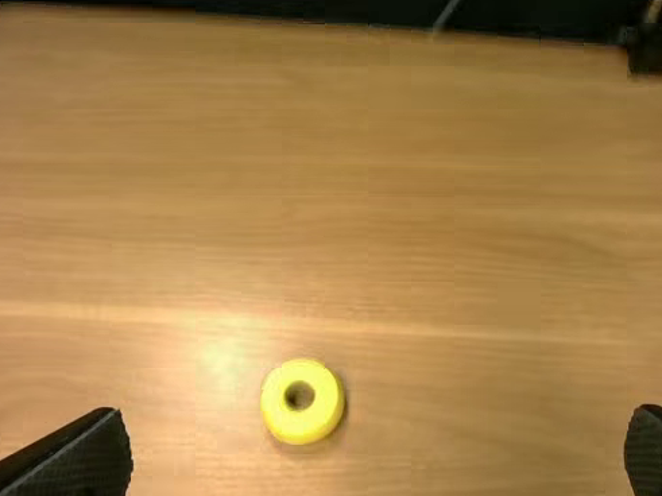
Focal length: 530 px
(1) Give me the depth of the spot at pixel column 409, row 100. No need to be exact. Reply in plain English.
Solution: About 486 millimeters from the camera.
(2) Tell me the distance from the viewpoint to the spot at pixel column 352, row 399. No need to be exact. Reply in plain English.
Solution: The camera is 319 millimeters from the spot at pixel column 352, row 399.
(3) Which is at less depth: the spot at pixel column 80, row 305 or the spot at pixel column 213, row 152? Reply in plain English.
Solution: Going with the spot at pixel column 80, row 305.
